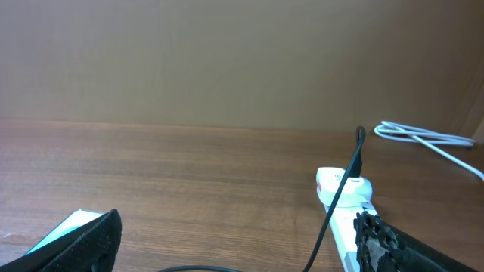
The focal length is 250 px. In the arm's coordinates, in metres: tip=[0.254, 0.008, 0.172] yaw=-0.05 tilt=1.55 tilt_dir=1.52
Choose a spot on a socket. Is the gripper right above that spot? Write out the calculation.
Socket: pixel (344, 189)
Spot straight below the gripper: below the image
Error right in the image ≈ 0.143 m
Error up in the image ≈ 0.197 m
Image right, in the arm's axes = (cos(yaw), sin(yaw)) = (cos(-0.05), sin(-0.05)) = (0.999, -0.050)
Image up, in the arm's axes = (-sin(yaw), cos(yaw)) = (0.050, 0.999)
Move = error right * image right + error up * image up = 0.143 * (0.999, -0.050) + 0.197 * (0.050, 0.999) = (0.153, 0.190) m
Goal = tip + move = (0.254, 0.008) + (0.153, 0.190) = (0.407, 0.198) m
Length of the move = sqrt(0.153^2 + 0.190^2) = 0.244 m
Lined up (within 0.02 m)? 0.244 >= 0.02, so no
